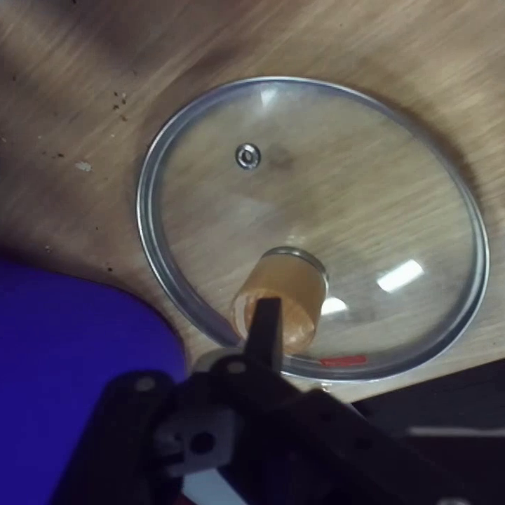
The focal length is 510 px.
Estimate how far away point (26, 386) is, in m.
0.233
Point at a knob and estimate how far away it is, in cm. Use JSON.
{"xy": [294, 280], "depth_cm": 20.8}
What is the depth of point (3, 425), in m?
0.216
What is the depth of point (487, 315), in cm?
24.8
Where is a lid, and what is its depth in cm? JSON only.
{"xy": [330, 197], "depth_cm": 23.2}
